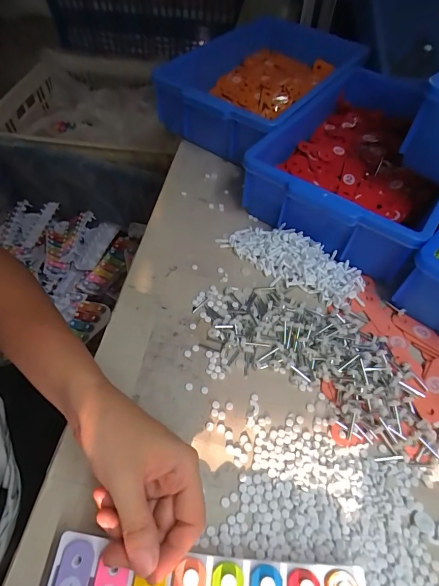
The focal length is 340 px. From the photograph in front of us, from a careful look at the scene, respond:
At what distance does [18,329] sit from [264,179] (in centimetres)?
32.0

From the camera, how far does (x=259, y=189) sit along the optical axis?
44.7 centimetres

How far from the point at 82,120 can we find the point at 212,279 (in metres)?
1.094

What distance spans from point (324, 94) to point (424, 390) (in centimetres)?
45.4

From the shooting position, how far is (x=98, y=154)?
1.015 metres

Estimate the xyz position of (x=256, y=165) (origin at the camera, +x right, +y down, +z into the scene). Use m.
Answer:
(0.046, -0.158, 0.423)

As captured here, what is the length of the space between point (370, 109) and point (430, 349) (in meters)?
0.417

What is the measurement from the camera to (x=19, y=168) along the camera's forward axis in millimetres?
1056

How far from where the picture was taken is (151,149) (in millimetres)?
1061

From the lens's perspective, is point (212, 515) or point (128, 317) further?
point (128, 317)

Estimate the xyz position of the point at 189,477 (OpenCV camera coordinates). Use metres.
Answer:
(-0.022, 0.135, 0.252)

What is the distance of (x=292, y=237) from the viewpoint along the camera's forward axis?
0.452 m

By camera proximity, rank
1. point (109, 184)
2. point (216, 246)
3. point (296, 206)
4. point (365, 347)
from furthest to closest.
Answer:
point (109, 184)
point (216, 246)
point (296, 206)
point (365, 347)

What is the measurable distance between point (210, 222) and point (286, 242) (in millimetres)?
116

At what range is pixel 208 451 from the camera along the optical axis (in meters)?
0.326

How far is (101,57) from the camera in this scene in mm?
1311

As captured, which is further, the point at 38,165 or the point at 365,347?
the point at 38,165

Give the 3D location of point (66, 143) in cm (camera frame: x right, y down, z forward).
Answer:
(-47.3, -46.3, 106.0)

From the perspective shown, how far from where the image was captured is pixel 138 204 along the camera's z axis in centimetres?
100.4

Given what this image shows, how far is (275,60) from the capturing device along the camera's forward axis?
628mm

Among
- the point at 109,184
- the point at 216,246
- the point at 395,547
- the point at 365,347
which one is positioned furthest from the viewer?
the point at 109,184

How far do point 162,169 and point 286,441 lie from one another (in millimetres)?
876
